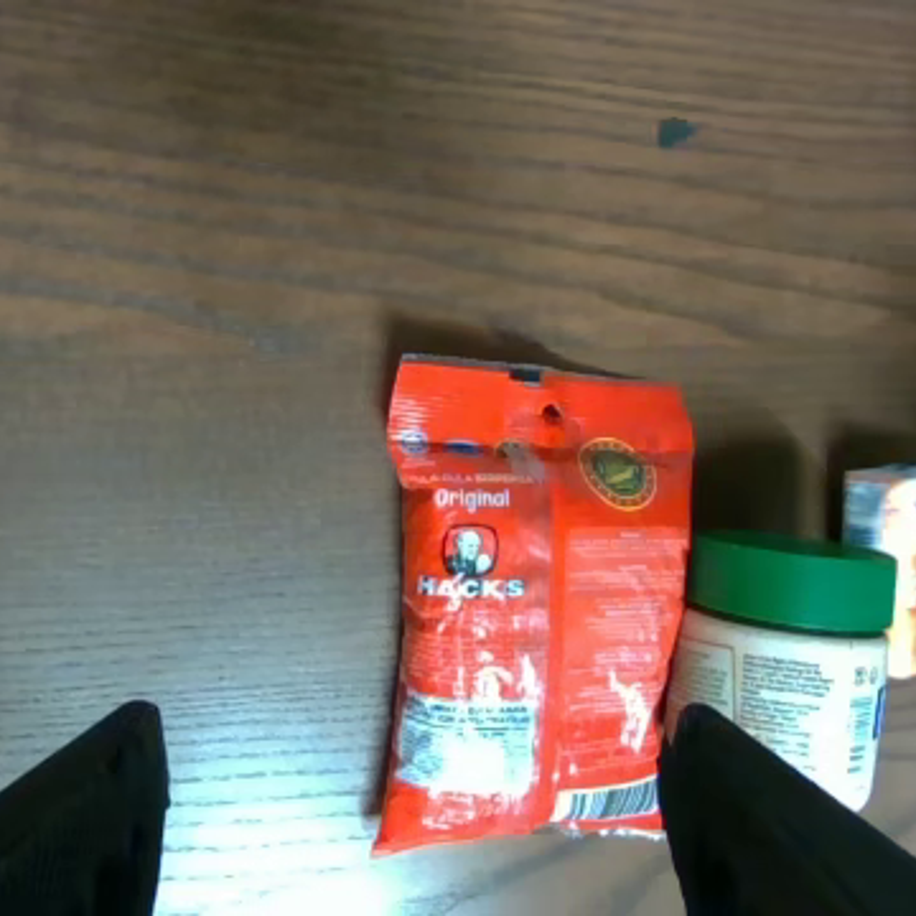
Relative to the jaws, the side-to-side position of the red foil snack pouch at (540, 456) is 4.2 centimeters right.
In the left-right direction, the green lid is displaced from the claw by 11.8 centimeters right.
Ignoring sideways offset, the red foil snack pouch is ahead of the fingertips along the approach axis by 16.7 centimeters.
The camera is separated from the green lid by 25.3 centimeters.
